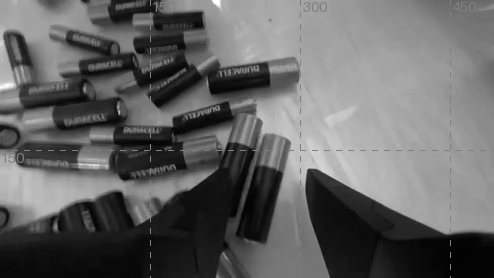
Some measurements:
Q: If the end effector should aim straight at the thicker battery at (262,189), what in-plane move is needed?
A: Left by 0.3 cm, down by 0.4 cm.
